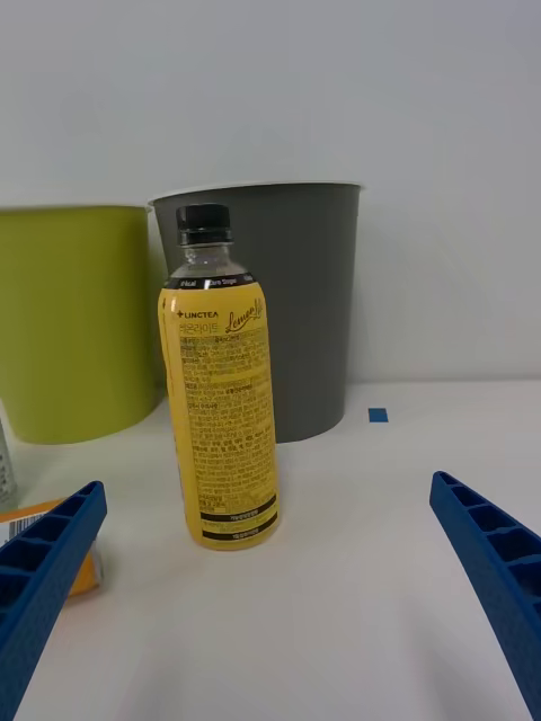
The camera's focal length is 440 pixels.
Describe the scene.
A yellow-labelled bottle with a black cap stands on a white surface, in front of a dark gray bin and a lime green bin. An orange and white item with a barcode is partly hidden at the left, and a small blue square is on the right. Two blue gripper fingers reach in from the sides.
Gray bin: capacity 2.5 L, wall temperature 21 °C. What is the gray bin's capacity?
2.5 L
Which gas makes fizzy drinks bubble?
Carbon dioxide
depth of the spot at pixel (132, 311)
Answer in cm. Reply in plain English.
Depth: 45.9 cm.
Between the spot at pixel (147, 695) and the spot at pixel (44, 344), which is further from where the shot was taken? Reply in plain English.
the spot at pixel (44, 344)
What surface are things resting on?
A plain white surface
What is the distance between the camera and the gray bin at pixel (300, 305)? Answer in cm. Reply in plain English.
The depth is 37.9 cm.
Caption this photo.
Yellow drink bottle between gripper fingers
